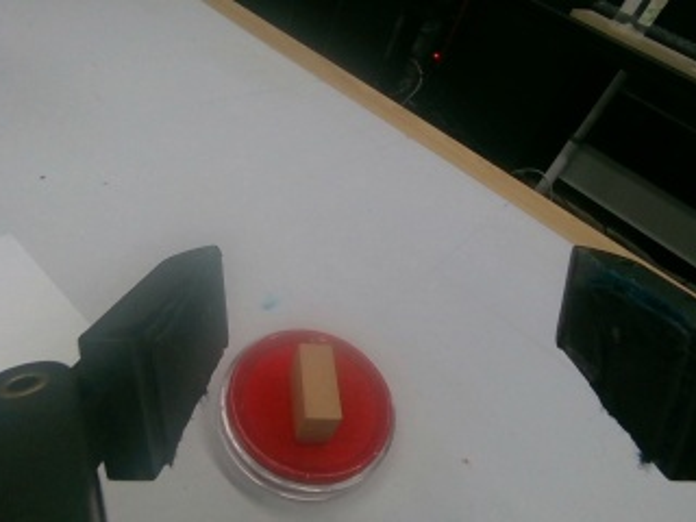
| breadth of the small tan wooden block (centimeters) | 1.9 |
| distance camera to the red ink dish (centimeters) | 18.7 |
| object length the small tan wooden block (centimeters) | 4.1 |
